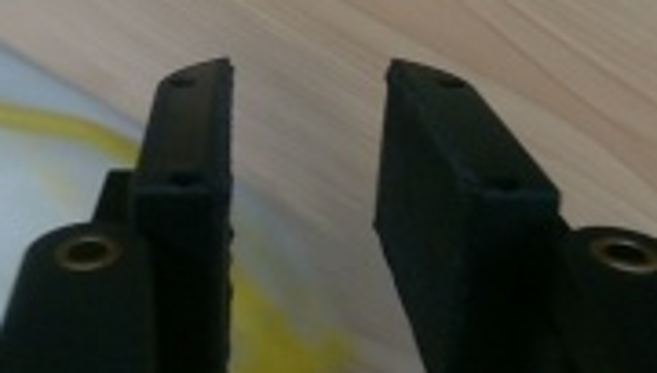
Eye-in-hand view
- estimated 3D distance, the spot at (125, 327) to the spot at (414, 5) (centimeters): 13
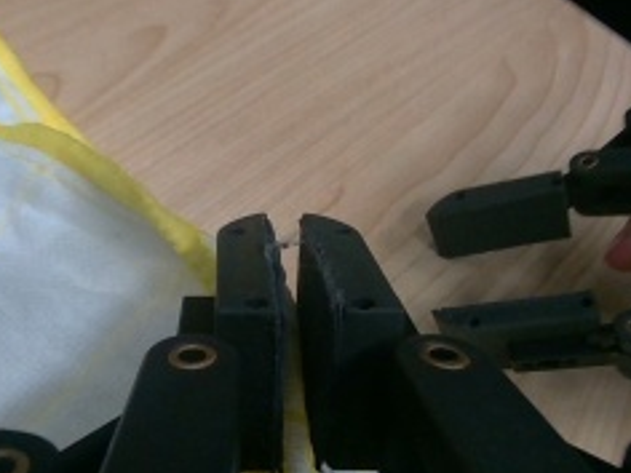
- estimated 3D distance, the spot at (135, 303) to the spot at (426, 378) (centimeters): 10
